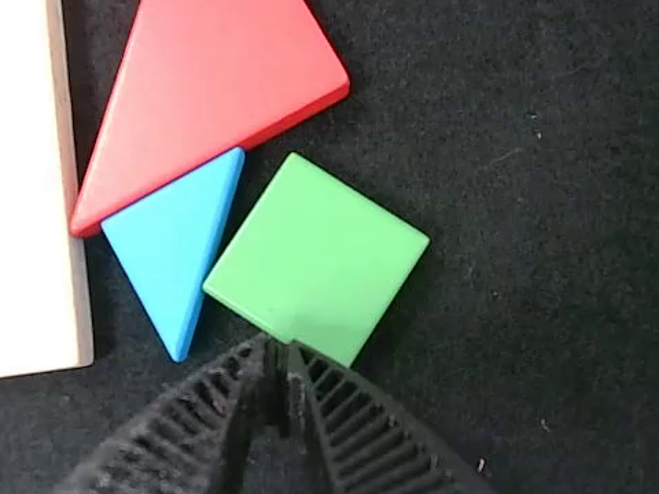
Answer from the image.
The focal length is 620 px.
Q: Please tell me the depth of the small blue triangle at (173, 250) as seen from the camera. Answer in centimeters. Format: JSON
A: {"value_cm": 12.9}
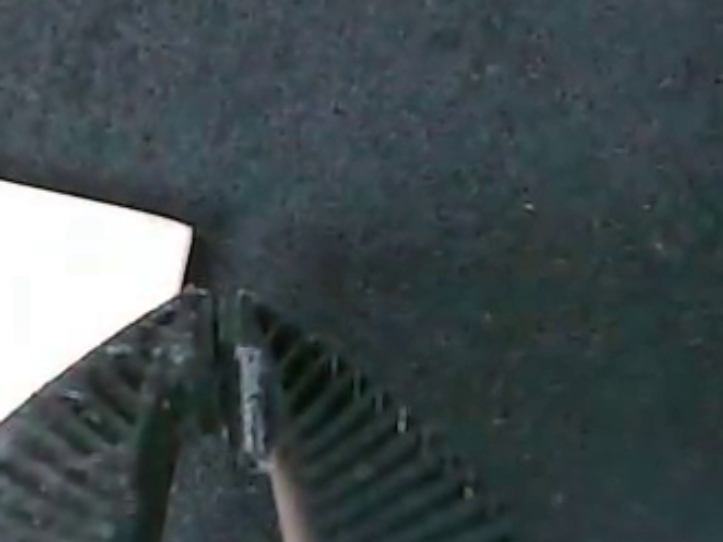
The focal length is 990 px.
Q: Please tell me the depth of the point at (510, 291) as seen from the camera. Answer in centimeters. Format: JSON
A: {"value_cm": 14.5}
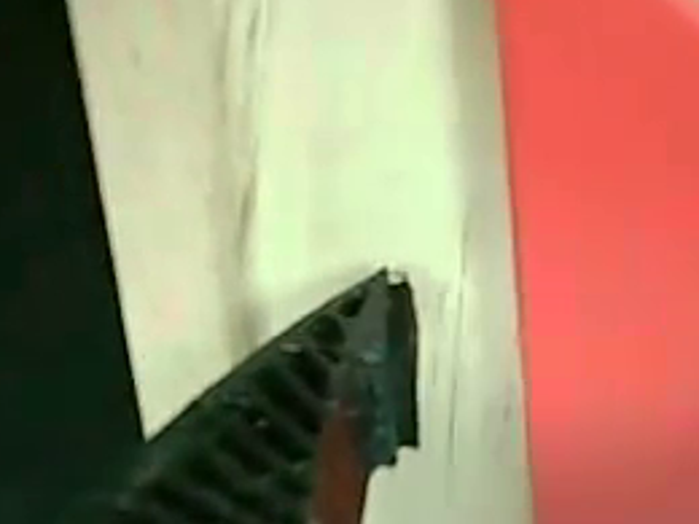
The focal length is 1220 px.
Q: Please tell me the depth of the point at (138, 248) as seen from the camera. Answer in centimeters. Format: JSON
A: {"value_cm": 12.5}
